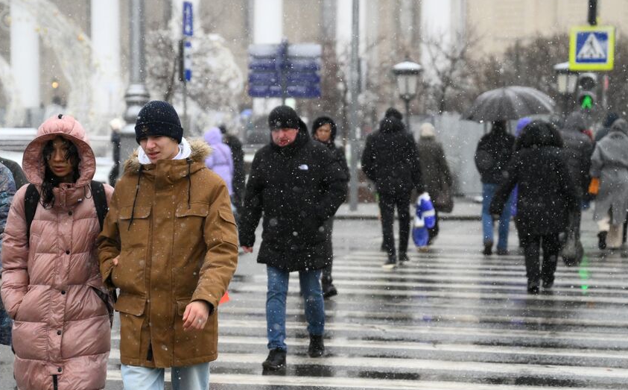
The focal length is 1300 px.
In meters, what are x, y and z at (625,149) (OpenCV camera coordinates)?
(4.61, -0.67, 19.42)

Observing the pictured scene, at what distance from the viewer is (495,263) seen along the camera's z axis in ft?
58.1

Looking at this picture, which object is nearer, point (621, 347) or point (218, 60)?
point (621, 347)

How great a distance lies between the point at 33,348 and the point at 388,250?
11789mm

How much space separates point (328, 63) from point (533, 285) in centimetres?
4083

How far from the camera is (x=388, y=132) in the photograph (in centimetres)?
1677

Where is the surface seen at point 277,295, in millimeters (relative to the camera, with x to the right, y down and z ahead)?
(-273, 751, 9697)

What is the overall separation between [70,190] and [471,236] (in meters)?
17.8

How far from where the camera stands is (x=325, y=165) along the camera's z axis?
10.0 meters

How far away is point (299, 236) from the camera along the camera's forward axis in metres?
9.74

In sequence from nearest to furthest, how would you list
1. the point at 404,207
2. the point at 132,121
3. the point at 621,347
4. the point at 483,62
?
the point at 621,347
the point at 404,207
the point at 132,121
the point at 483,62

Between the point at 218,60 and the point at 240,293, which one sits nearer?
the point at 240,293

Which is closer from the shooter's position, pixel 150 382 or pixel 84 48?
pixel 150 382

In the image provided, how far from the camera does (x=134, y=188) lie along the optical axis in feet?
18.8

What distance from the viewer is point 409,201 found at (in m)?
17.2

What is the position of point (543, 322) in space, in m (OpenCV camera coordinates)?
(2.15, 1.19, 12.22)

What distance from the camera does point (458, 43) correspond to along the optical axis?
55.5 metres

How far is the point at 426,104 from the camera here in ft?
174

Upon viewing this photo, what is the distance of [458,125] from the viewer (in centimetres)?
4116

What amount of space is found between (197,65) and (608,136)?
125 feet

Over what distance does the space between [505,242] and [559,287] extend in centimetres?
429

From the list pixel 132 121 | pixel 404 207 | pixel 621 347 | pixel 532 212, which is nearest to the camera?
pixel 621 347

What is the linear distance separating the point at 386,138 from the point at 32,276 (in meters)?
11.1
